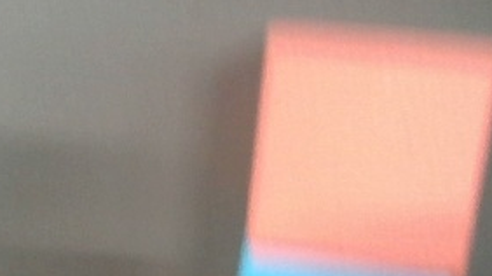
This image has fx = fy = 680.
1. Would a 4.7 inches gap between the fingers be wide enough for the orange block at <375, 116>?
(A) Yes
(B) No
(A) Yes
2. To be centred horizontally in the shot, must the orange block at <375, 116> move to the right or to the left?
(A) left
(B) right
(A) left
